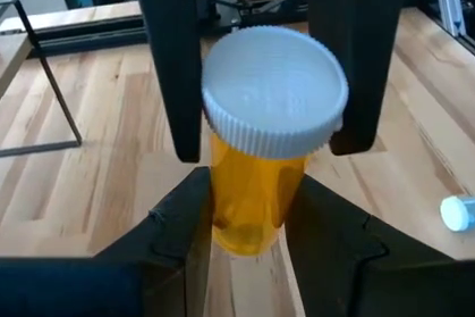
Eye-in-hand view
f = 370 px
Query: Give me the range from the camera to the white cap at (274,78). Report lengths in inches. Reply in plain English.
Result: The white cap at (274,78) has a depth from the camera of 2.7 inches.
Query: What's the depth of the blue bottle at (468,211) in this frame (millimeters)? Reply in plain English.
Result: From where the picture was taken, the blue bottle at (468,211) is about 293 millimeters away.
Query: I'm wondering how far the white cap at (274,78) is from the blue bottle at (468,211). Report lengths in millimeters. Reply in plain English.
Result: A straight line from the blue bottle at (468,211) to the white cap at (274,78) would be 305 millimeters long.
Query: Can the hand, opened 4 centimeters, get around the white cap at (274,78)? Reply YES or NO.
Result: YES
